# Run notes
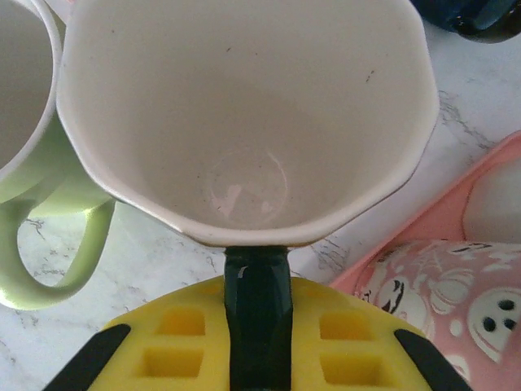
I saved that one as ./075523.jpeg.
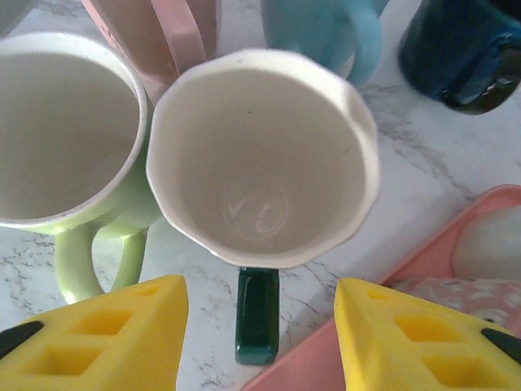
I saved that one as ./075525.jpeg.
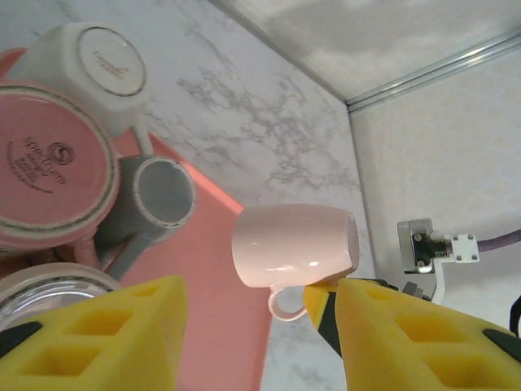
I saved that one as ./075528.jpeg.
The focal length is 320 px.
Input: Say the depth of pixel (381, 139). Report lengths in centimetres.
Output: It's roughly 86.8 centimetres from the lens.
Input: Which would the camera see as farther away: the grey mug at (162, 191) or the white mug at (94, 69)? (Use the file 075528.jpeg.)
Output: Looks like the grey mug.
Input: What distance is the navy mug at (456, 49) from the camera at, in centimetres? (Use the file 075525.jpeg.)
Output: The navy mug at (456, 49) sits about 20.0 centimetres away.
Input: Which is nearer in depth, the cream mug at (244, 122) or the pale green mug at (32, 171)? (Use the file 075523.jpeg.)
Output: The pale green mug is closer.
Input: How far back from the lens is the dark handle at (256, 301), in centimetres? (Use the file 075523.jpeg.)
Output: I'd estimate 6.8 centimetres.
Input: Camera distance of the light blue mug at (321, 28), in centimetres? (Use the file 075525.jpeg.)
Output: Maybe 17.6 centimetres.
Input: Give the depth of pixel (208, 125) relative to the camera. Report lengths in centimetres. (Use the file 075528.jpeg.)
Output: It's about 42.7 centimetres away.
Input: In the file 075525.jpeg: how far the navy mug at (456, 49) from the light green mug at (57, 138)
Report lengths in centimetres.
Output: Around 24.4 centimetres.
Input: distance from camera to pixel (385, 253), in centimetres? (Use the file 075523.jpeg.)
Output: Depth: 17.9 centimetres.
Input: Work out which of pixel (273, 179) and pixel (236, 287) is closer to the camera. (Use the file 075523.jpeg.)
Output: Pixel (236, 287) sits closer.
